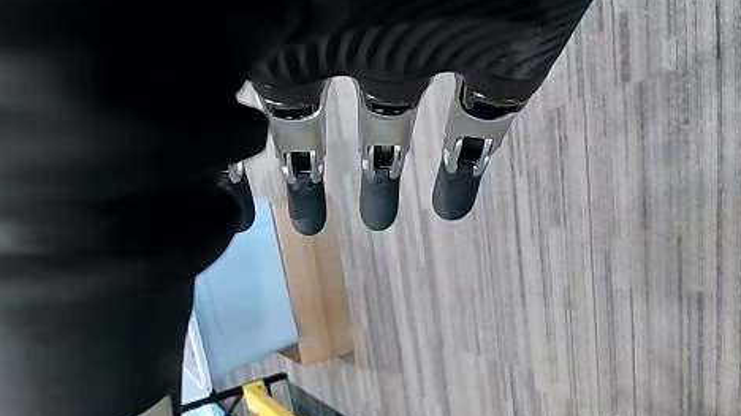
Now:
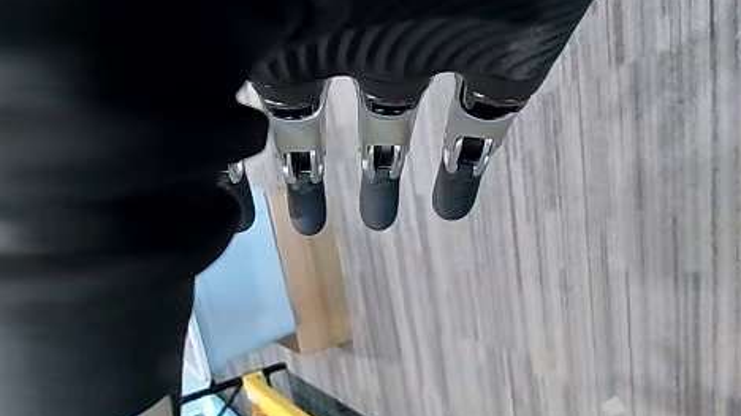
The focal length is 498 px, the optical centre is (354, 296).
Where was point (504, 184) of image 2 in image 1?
[509, 199]
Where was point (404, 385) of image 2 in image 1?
[405, 397]
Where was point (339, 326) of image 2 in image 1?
[341, 337]
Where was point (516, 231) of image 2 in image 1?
[520, 247]
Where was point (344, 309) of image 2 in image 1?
[346, 320]
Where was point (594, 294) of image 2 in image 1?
[597, 312]
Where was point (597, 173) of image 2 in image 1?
[602, 190]
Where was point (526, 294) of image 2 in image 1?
[529, 310]
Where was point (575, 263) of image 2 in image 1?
[578, 280]
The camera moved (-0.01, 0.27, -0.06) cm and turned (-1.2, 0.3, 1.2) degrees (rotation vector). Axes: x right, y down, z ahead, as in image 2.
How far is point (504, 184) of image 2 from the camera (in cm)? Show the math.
Same point in image 1: (509, 199)
Lens distortion: small
Without the rotation = (509, 199) rotated by (1.2, -0.3, -1.2) degrees = (505, 185)
Disparity in x = 505 - 504 = 1 px, too small to triangulate
Estimated depth ≈ 72.7 cm
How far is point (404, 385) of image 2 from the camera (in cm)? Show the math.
Same point in image 1: (405, 397)
Lens distortion: small
Without the rotation = (405, 397) rotated by (1.2, -0.3, -1.2) degrees = (404, 385)
Disparity in x = 404 - 404 = 0 px, too small to triangulate
Estimated depth ≈ 111.4 cm
